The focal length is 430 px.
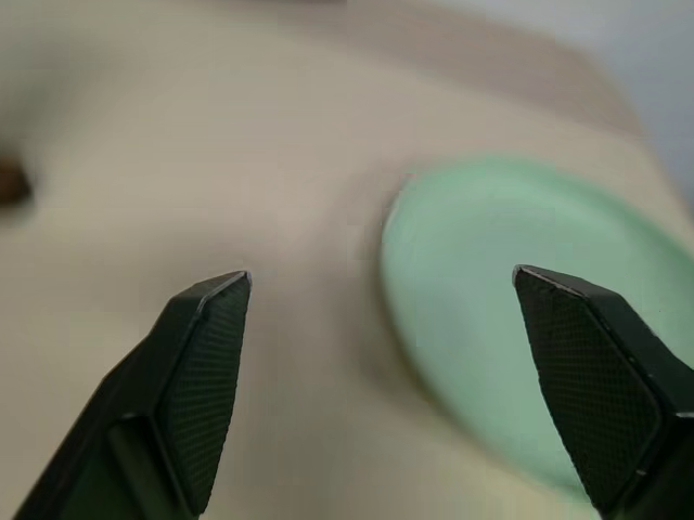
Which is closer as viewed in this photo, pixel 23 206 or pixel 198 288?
pixel 198 288

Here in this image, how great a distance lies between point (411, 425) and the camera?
15.9cm

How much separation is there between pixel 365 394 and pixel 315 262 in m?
0.068

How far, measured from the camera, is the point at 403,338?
17.8 centimetres

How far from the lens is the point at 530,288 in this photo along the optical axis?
96 millimetres

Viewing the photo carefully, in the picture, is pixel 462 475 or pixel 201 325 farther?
pixel 462 475

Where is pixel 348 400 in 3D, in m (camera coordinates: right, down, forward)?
(0.003, 0.053, 0.160)

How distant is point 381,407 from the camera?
161 millimetres

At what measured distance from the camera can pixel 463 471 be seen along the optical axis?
0.149 meters

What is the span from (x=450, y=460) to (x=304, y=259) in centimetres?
10.5

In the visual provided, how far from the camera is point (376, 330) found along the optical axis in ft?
0.608

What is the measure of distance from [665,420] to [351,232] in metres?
0.175

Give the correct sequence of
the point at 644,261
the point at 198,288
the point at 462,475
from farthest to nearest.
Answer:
the point at 644,261 → the point at 462,475 → the point at 198,288

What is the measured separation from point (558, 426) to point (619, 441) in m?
0.018

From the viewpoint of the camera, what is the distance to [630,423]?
0.063 m

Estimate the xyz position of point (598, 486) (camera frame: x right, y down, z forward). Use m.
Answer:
(0.043, 0.038, 0.071)

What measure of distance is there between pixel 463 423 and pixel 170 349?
132 millimetres

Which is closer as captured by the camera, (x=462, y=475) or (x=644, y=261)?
(x=462, y=475)

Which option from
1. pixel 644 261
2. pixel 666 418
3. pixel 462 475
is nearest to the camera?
pixel 666 418

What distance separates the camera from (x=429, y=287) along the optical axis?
198mm

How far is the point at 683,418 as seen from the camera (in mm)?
56

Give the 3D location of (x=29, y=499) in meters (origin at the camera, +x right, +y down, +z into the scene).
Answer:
(-0.038, 0.029, 0.051)

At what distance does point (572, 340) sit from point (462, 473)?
0.092 m
